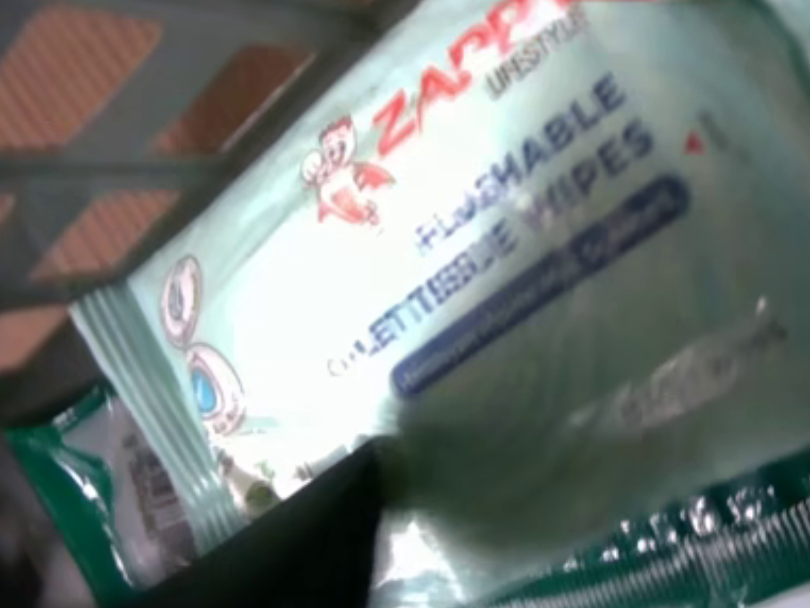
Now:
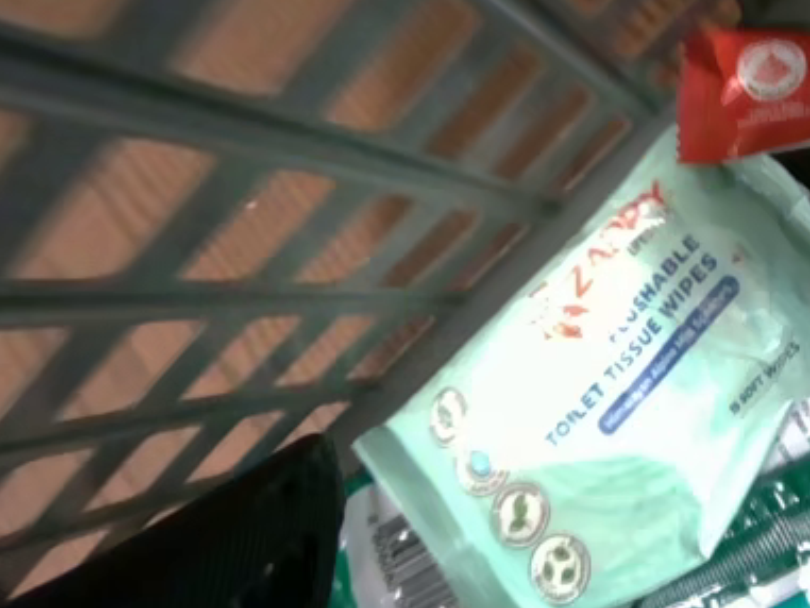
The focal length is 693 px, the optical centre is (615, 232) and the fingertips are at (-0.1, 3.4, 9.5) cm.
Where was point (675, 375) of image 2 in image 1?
[527, 334]
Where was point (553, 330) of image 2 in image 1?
[333, 202]
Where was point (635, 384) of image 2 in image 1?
[455, 329]
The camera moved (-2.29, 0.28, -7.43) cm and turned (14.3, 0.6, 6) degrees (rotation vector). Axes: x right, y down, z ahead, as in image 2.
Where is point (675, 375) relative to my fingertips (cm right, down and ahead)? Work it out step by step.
In image 1: (527, 334)
Lens distortion: small
With the camera's turn undone = (527, 334) rotated by (-14.3, -0.6, -6) degrees = (534, 532)
Shift in y = 532 - 375 = 157 px
Pixels from centre = 532 - 232 = 300 px
Depth = (focal length * move down - pixels from centre * move ahead) / shift = (693 * 0.28 - 300 * (-7.43)) / 157 = (194.04 - (-2229)) / 157 = 2423.04 / 157 = 15.4 cm
Right of the camera = (x - centre x) * depth / focal length = (675 - 615) * 15.4 / 693 = 1.3 cm
Down from the camera = (y - centre y) * depth / focal length = (375 - 232) * 15.4 / 693 = 3.2 cm
From the fingertips = (right, down, depth) - fingertips = (1.3, 3.2, 15.4) - (-0.1, 3.4, 9.5) = (1.4, -0.2, 5.9) cm
Between the fingers? no
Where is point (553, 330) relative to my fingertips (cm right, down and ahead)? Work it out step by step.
In image 1: (333, 202)
Lens distortion: small
With the camera's turn undone = (333, 202) rotated by (-14.3, -0.6, -6) degrees = (325, 408)
Shift in x = 325 - 553 = -228 px
Pixels from centre = 325 - 615 = -290 px
Depth = (focal length * move right - pixels from centre * move ahead) / shift = (693 * (-2.29) - (-290) * (-7.43)) / (-228) = (-1586.97 - 2154.7) / (-228) = -3741.67 / (-228) = 16.4 cm
Right of the camera = (x - centre x) * depth / focal length = (553 - 615) * 16.4 / 693 = -1.5 cm
Down from the camera = (y - centre y) * depth / focal length = (330 - 232) * 16.4 / 693 = 2.3 cm
From the fingertips = (right, down, depth) - fingertips = (-1.5, 2.3, 16.4) - (-0.1, 3.4, 9.5) = (-1.4, -1.1, 6.9) cm
Between the fingers? no
